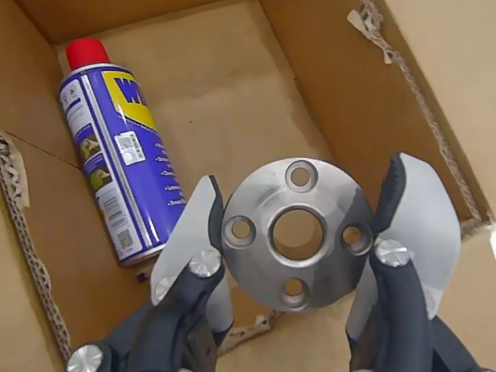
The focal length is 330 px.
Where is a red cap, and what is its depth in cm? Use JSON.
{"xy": [84, 53], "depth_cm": 26.9}
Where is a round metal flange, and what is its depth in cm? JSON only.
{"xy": [283, 282], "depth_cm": 10.9}
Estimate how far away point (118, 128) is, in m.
0.250
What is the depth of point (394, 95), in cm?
22.1
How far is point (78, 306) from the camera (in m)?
0.169
